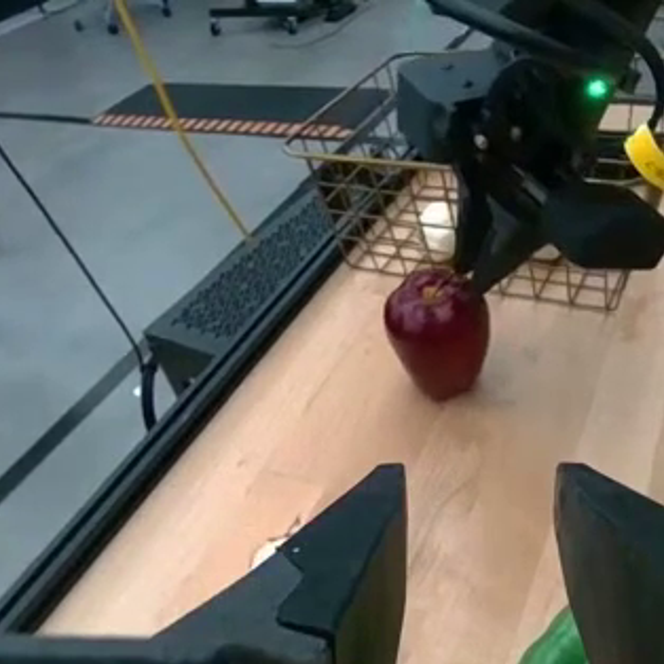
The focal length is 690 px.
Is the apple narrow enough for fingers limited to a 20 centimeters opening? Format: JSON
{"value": true}

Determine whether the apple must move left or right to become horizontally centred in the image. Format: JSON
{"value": "left"}

